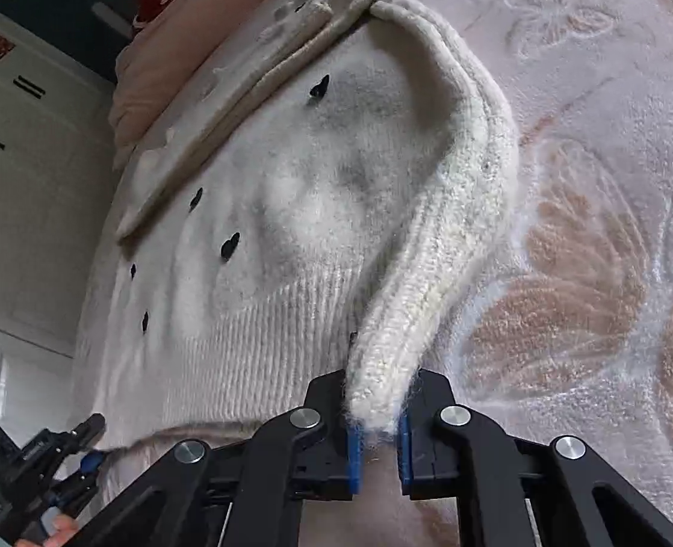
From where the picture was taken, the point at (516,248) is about 12 centimeters away.
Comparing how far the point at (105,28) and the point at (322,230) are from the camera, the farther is the point at (105,28).
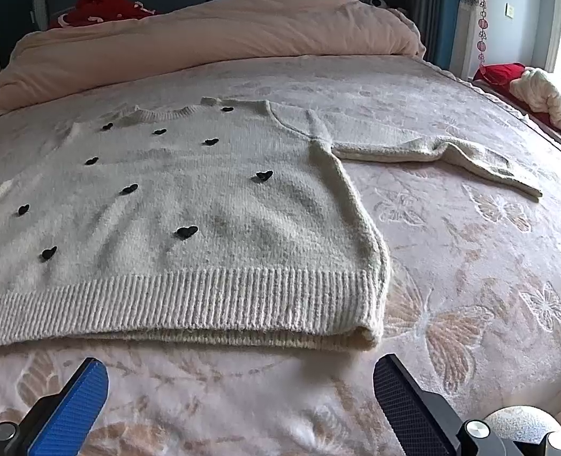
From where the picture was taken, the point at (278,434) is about 20 centimeters away.
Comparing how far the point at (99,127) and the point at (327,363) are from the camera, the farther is the point at (99,127).
